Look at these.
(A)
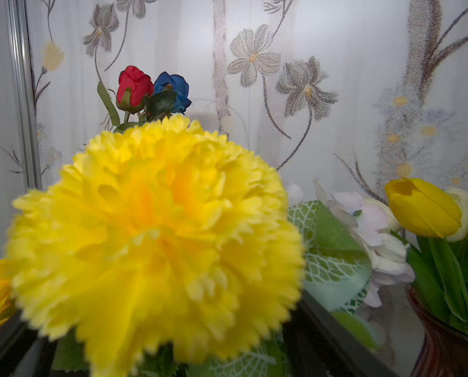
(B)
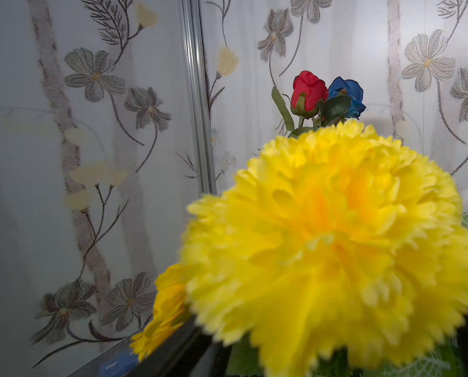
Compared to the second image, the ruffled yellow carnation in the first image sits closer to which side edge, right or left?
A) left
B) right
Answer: A
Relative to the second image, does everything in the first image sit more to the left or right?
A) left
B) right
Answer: A
